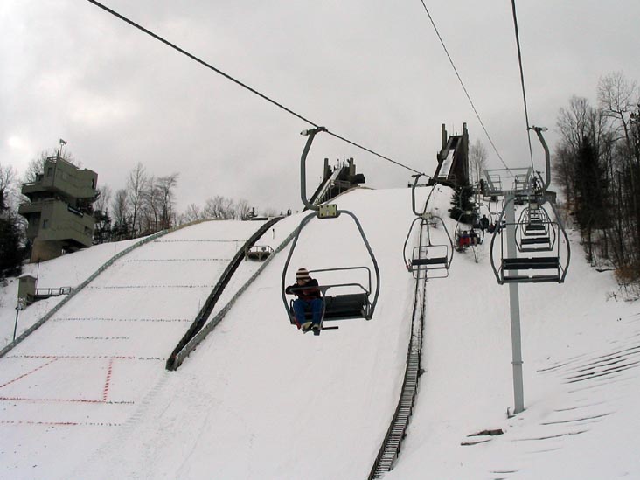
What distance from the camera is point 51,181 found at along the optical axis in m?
46.1

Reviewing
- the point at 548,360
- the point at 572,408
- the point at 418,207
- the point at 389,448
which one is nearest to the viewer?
the point at 572,408

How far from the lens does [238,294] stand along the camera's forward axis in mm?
29344

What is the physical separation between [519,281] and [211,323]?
18.4m

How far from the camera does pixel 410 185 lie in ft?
189

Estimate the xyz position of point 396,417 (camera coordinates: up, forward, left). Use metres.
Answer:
(-5.74, 17.12, -2.47)

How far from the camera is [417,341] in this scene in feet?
74.2

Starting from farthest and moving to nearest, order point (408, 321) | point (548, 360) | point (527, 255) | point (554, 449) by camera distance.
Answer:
1. point (527, 255)
2. point (408, 321)
3. point (548, 360)
4. point (554, 449)

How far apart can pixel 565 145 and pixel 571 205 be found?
27.5 feet

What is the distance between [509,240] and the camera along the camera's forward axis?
41.0 feet

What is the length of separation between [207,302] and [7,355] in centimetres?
997

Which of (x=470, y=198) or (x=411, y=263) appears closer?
(x=411, y=263)

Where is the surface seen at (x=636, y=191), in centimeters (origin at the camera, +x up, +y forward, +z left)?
(251, 2764, -1648)

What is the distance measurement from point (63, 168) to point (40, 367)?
93.7ft

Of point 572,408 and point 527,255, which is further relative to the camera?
point 527,255

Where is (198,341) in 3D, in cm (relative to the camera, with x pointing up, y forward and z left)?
(-475, 2483, 567)

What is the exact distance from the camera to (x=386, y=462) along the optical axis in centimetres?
1472

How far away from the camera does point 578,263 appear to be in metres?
30.5

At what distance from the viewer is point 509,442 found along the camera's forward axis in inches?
480

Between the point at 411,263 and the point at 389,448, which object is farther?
the point at 389,448

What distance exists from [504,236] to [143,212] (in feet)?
168

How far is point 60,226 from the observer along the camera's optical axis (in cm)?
4547

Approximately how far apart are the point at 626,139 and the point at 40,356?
111 ft
